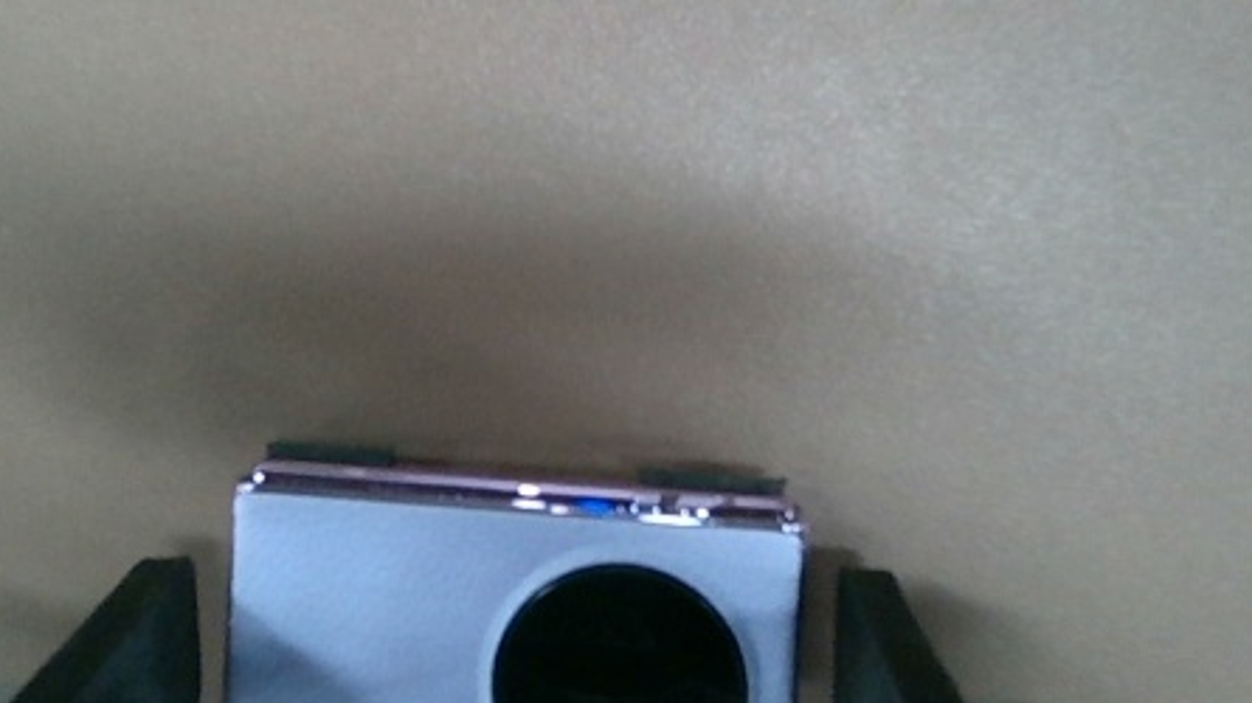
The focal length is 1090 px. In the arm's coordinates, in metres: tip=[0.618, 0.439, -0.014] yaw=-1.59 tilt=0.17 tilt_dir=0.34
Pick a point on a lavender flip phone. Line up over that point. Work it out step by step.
Lavender flip phone: pixel (513, 667)
Spot straight below the gripper: (526, 591)
Gap right in the picture ≈ 0.002 m
Gap up in the picture ≈ -0.001 m
Picture right, in the arm's axes = (cos(yaw), sin(yaw)) = (cos(-1.59), sin(-1.59)) = (-0.019, -1.000)
Picture up, in the arm's axes = (-sin(yaw), cos(yaw)) = (1.000, -0.019)
Move = gap right × picture right + gap up × picture up = 0.002 × (-0.019, -1.000) + (-0.001) × (1.000, -0.019) = (-0.001, -0.002) m
New position = tip + move = (0.618, 0.439) + (-0.001, -0.002) = (0.617, 0.437) m
Length of the move = √((-0.001)² + (-0.002)²) = 0.002 m
Lined up to begin with (within 0.02 m)? 0.002 < 0.02, so yes
